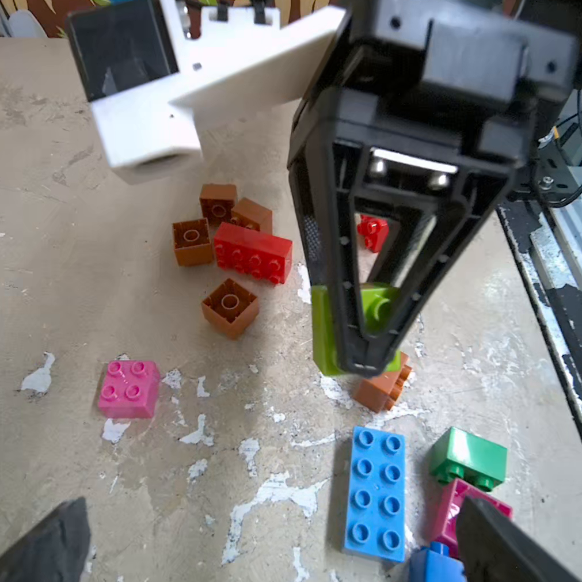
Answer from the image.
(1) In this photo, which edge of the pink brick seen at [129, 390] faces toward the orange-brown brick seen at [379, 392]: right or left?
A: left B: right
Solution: B
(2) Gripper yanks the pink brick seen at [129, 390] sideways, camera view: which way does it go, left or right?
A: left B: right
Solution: B
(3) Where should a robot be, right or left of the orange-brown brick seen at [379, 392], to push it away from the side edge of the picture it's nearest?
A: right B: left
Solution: A
